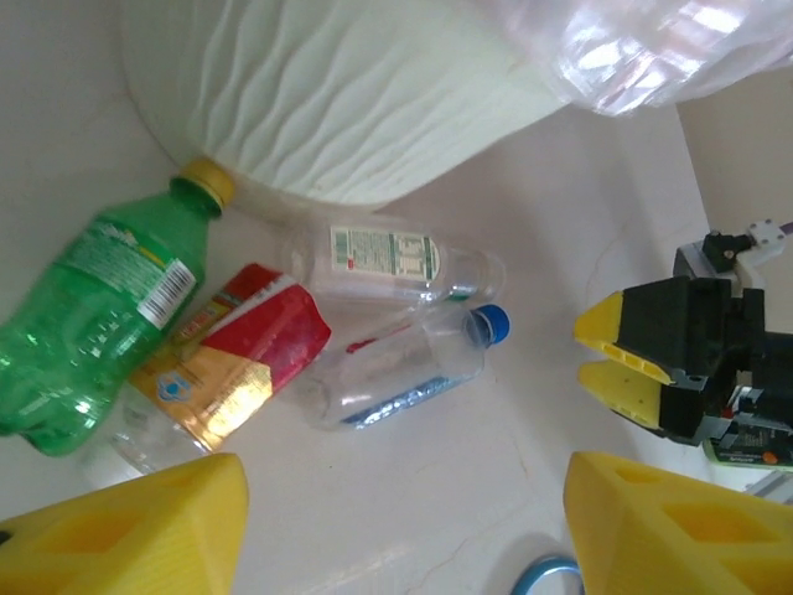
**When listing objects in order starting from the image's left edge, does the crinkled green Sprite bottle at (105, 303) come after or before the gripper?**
before

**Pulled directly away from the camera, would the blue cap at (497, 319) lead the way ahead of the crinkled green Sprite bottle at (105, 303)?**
yes

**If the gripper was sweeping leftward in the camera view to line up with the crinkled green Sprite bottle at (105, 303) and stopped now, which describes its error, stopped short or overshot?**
stopped short

